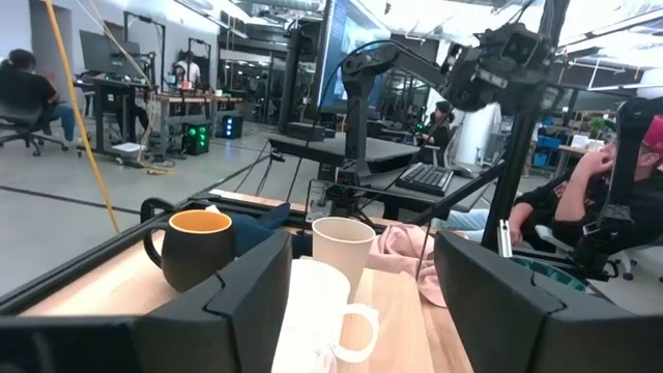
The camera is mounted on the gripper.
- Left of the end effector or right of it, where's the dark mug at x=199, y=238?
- left
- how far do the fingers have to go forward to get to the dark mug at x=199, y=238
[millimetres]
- 314 millimetres
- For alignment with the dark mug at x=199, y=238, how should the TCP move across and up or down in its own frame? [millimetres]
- left by 198 millimetres, then down by 166 millimetres
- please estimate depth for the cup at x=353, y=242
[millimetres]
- 411 millimetres
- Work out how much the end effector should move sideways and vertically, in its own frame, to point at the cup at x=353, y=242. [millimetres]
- right by 13 millimetres, then down by 146 millimetres
